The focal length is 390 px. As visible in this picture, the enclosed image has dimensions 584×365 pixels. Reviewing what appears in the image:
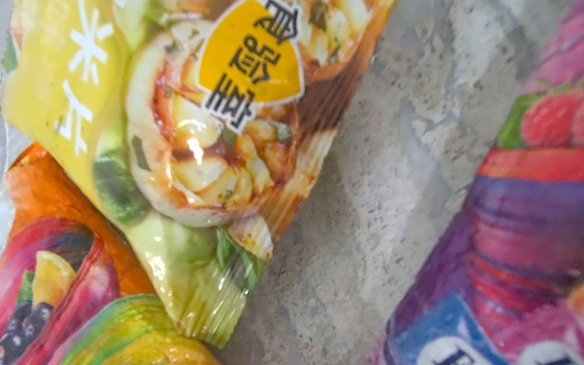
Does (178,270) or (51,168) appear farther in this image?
(51,168)

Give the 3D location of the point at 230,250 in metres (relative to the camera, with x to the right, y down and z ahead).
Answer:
(-0.016, 0.018, 0.103)

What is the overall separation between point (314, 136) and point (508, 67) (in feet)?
0.166

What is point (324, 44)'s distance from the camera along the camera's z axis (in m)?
0.101

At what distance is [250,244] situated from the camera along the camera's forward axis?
0.101 metres

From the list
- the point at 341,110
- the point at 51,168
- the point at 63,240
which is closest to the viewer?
the point at 341,110

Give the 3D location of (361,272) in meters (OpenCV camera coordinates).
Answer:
(0.019, 0.024, 0.103)

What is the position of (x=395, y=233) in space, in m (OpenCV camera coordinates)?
(0.028, 0.013, 0.101)

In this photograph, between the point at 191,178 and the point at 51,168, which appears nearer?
the point at 191,178

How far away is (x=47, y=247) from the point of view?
12.6cm

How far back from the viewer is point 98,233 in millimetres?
131

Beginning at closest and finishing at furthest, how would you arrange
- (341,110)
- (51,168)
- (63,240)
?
1. (341,110)
2. (63,240)
3. (51,168)

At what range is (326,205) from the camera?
0.371 feet

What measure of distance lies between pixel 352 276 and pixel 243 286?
30 mm

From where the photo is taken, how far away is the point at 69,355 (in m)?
0.108

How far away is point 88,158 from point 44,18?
40 mm

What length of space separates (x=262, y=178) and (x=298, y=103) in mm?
20

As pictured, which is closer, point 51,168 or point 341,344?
point 341,344

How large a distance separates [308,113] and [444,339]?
5.9cm

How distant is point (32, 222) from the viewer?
132 millimetres

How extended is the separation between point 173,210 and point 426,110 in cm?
7.0

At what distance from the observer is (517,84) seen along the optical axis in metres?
0.096

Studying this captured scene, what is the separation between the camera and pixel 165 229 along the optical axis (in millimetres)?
99
